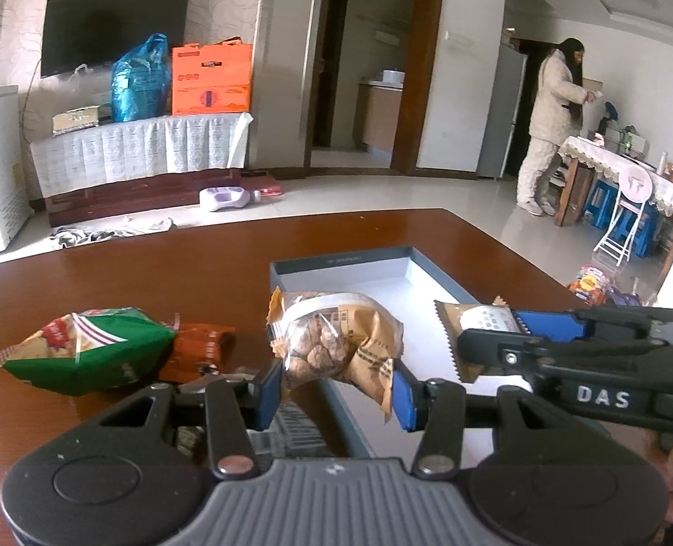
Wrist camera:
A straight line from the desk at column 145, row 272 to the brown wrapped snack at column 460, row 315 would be 13.7 inches long.
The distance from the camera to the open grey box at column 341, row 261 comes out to 14.2 inches.
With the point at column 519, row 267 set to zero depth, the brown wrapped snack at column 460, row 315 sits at -11.4 inches.
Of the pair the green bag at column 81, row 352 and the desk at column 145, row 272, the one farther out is the desk.
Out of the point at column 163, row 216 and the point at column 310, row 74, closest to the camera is the point at column 163, row 216.
